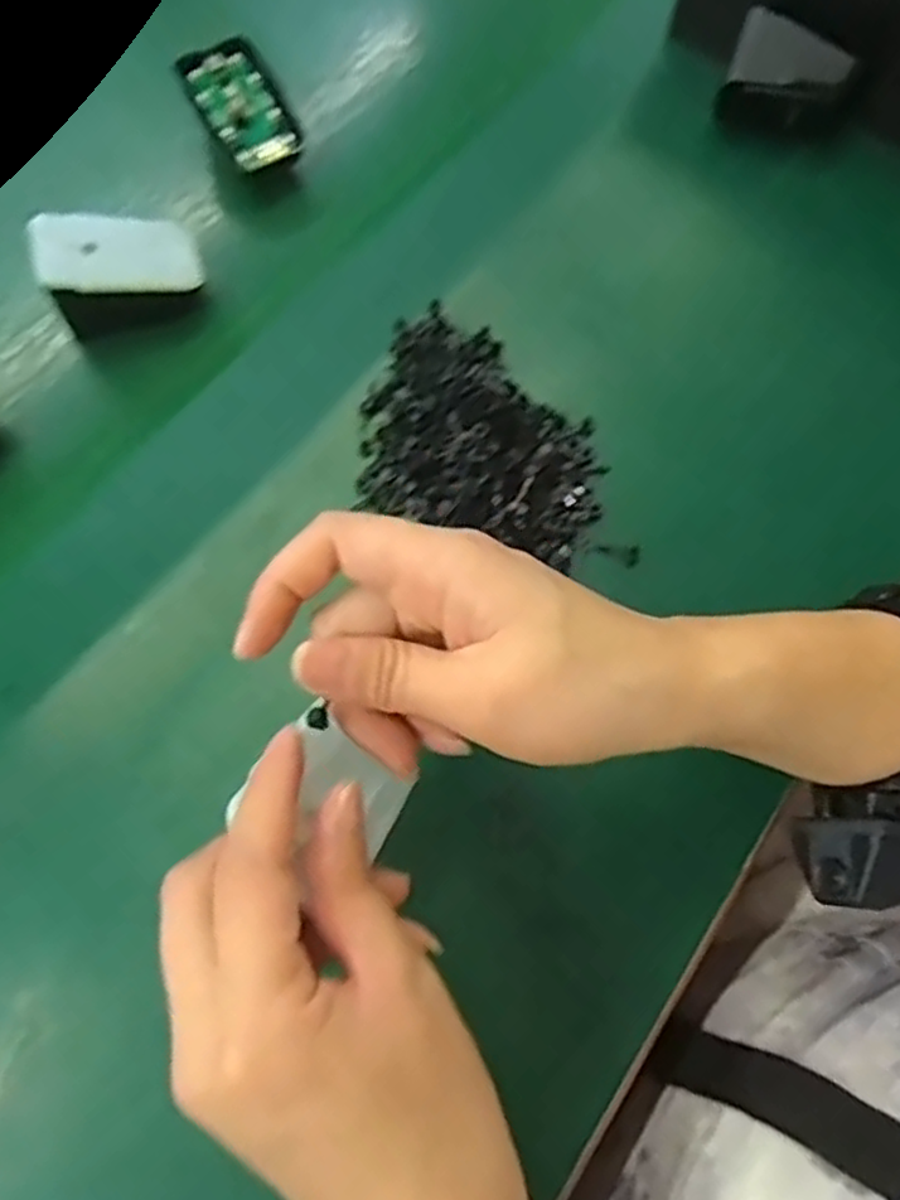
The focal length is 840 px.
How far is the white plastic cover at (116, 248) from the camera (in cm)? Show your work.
Opposite edges: (29, 252), (199, 253)
Actual size: about 7.5 cm
Apparent size = sqrt((199 - 29)^2 + (253 - 252)^2) = 170 px
Distance = focal length * actual size / apparent size = 840 * 7.5 / 170 = 37.1 cm
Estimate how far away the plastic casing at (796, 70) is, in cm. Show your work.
Opposite edges: (730, 58), (846, 101)
Actual size: about 6.6 cm
Apparent size = sqrt((846 - 730)^2 + (101 - 58)^2) = 124 px
Distance = focal length * actual size / apparent size = 840 * 6.6 / 124 = 44.7 cm
